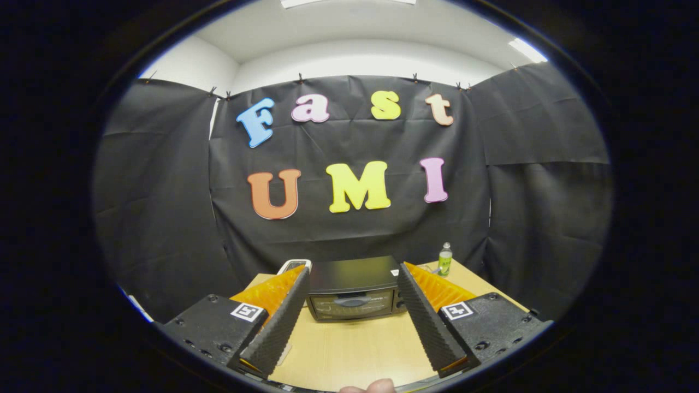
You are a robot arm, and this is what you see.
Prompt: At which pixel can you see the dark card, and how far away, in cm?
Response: Not in this picture.

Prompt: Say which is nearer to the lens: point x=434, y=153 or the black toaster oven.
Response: The black toaster oven.

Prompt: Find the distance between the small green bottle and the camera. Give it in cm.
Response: 66.9cm.

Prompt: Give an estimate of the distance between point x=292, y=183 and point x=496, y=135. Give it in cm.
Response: 136.5cm.

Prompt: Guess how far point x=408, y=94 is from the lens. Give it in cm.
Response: 94.5cm.

